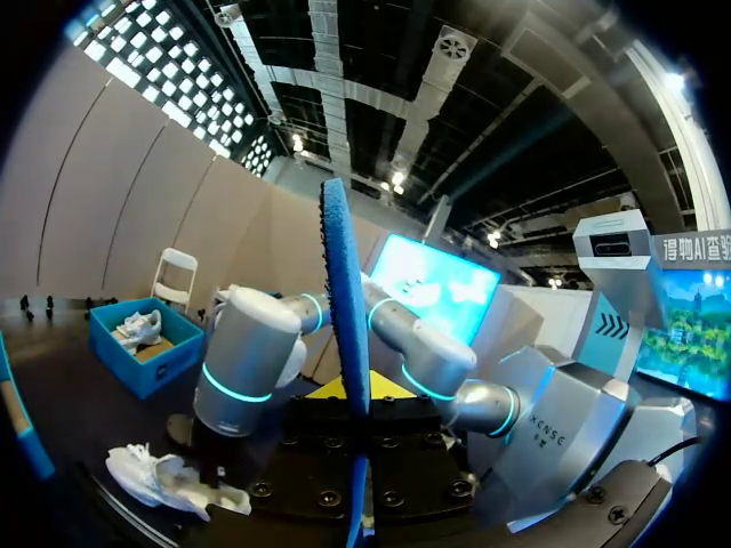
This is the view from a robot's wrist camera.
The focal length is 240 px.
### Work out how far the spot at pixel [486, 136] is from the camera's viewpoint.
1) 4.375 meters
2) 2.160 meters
1)

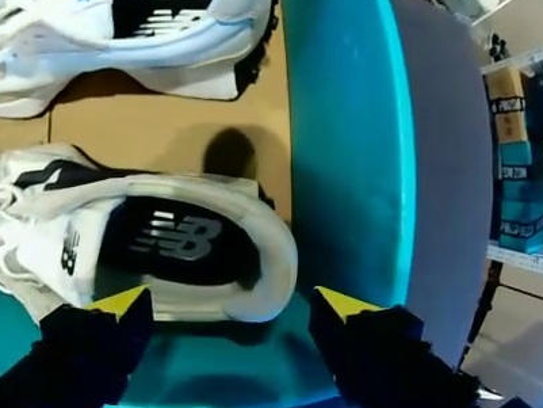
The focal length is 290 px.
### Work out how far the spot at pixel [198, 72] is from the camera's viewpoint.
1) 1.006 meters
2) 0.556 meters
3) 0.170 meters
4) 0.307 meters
3)

